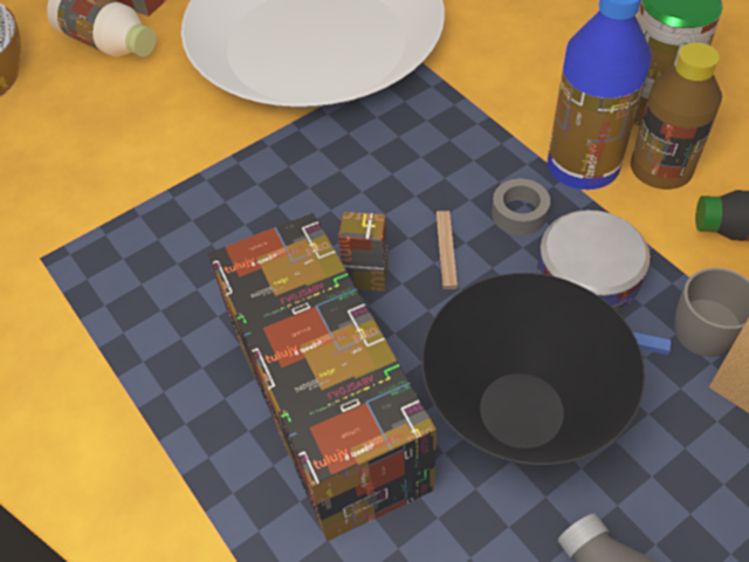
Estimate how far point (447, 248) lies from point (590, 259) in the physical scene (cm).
12
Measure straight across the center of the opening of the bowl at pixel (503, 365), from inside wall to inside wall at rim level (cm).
14
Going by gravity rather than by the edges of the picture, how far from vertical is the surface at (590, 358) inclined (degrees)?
33
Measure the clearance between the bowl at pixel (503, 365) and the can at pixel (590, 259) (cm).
4
